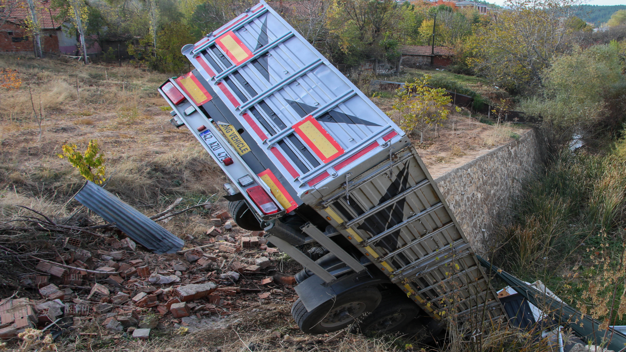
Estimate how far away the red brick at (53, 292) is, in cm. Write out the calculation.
Edges: (40, 293), (64, 292)
Real size: about 28.1 cm
Apparent size = sqrt((64 - 40)^2 + (293 - 292)^2) = 24 px
Focal length: about 370 px
Depth = focal length * real size / apparent size = 370 * 28.1 / 24 = 433.2 cm
